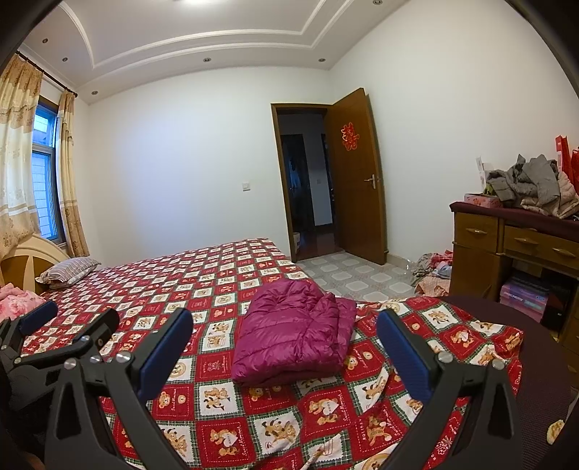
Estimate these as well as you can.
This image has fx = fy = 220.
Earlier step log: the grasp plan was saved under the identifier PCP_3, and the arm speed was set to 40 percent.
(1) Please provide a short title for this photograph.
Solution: Robotic Gripper in a Bedroom
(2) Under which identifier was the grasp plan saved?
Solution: The grasp plan was saved under the identifier PCP_3.
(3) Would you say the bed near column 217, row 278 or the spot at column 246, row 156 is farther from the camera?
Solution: spot at column 246, row 156
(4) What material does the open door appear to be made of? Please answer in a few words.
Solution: Brown wood
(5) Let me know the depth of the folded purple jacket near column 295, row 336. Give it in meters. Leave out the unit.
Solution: 0.38
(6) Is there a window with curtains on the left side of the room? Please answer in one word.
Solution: Yes
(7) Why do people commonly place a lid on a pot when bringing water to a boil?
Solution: A lid traps heat and steam, which helps the water boil sooner.
